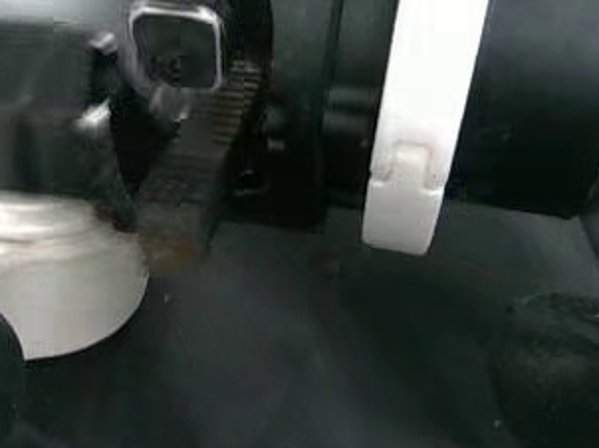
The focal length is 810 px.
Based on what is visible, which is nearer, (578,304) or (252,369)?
(578,304)

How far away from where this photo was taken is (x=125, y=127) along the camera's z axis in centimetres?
8.8

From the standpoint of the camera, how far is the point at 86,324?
0.14m

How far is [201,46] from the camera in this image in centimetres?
8.9

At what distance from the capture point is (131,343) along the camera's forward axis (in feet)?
0.51

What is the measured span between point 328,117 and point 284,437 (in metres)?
0.07

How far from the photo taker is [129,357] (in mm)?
155

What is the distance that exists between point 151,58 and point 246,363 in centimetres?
8.6

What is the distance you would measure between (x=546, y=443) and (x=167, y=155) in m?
0.05

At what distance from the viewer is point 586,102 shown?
10.0cm

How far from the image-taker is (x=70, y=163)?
86 millimetres

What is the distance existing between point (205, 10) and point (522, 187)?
0.157 ft

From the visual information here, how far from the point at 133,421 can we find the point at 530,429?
7.9 cm

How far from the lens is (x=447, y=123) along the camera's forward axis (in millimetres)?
94

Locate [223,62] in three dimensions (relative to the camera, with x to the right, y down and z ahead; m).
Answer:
(-0.009, -0.018, 0.090)

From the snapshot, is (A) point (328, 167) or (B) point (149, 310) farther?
(B) point (149, 310)

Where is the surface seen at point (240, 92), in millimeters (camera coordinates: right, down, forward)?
(-7, -15, 96)

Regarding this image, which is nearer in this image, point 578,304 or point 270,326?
point 578,304

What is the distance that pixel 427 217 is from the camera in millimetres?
102

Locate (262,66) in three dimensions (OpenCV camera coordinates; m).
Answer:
(-0.005, -0.019, 0.097)

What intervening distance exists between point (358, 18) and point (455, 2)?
0.01 metres
